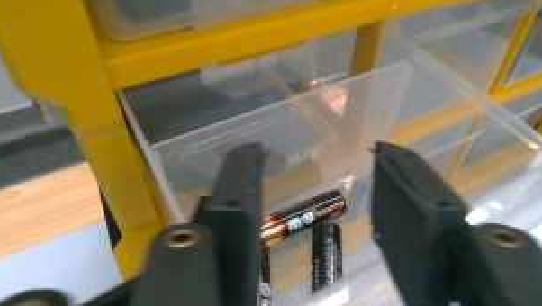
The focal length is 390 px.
From where the picture was taken, pixel (503, 44) is about 0.240 metres away.
Measured point to point, pixel (139, 53) and pixel (506, 258) are 0.117 metres apart.
The z-distance from the camera to pixel (506, 258) is 0.063 metres.
The depth at pixel (195, 0) is 0.136 metres.
